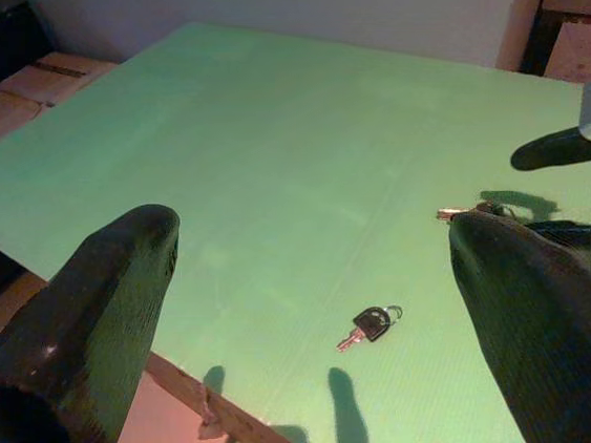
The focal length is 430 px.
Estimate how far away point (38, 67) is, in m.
0.840
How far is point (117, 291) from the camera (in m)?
0.067
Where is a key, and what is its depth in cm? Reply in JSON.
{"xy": [374, 321], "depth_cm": 29.1}
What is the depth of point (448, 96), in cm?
47.2
